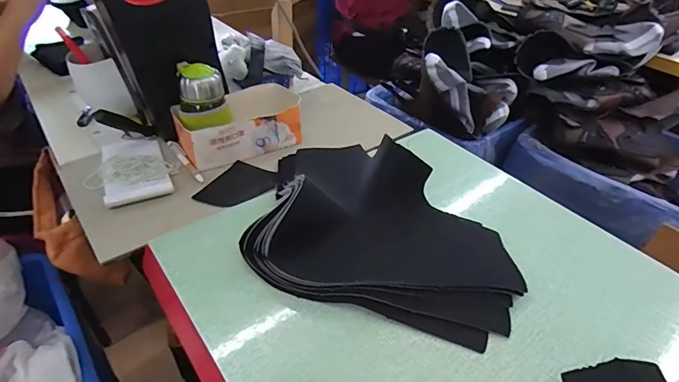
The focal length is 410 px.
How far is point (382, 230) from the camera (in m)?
0.421
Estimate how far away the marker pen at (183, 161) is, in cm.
64.6
